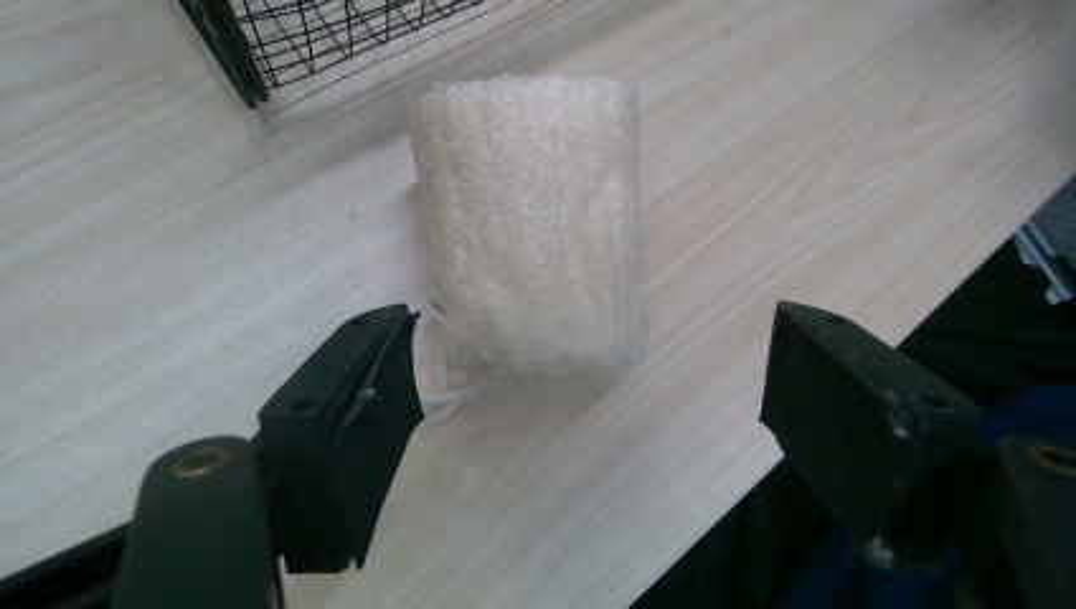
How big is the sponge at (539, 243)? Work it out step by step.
True span: about 7.2 cm
Edge pixels: (519, 80), (555, 372)
Span in the image = sqrt((555 - 519)^2 + (372 - 80)^2) = 294 px
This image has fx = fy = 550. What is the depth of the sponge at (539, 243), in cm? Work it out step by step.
Depth = focal length * true span / span in the image = 550 * 7.2 / 294 = 13.5 cm
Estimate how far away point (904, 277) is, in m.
0.234
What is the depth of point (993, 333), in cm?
29.9
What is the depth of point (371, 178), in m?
0.184
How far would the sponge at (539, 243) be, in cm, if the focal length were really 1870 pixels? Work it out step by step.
Depth = focal length * true span / span in the image = 1870 * 7.2 / 294 = 45.8 cm
